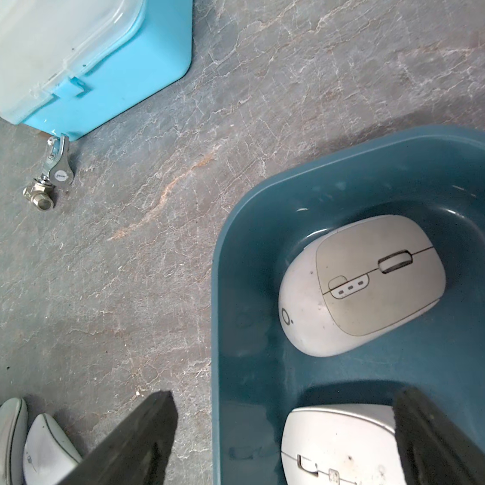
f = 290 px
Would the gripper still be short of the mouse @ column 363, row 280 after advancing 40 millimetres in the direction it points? Yes.
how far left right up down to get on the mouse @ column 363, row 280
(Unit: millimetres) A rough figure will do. 42 millimetres right and 4 millimetres up.
